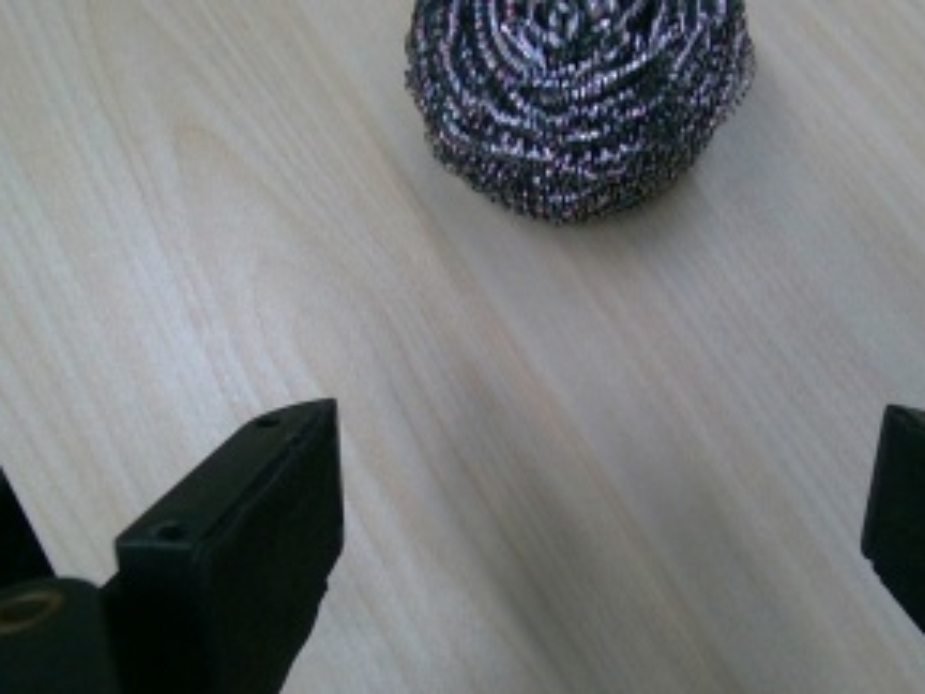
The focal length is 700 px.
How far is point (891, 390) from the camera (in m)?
0.139
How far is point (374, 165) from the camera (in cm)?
15.1
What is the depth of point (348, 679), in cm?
13.8
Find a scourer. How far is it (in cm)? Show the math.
Location: (579, 97)
Opposite edges: (419, 112), (727, 112)
Size in the image = 727 − 419 = 308 px
Physical size ≈ 5.4 cm
Distance from the camera = focal length × physical size / size in the image = 700 × 5.4 / 308 = 12.3 cm
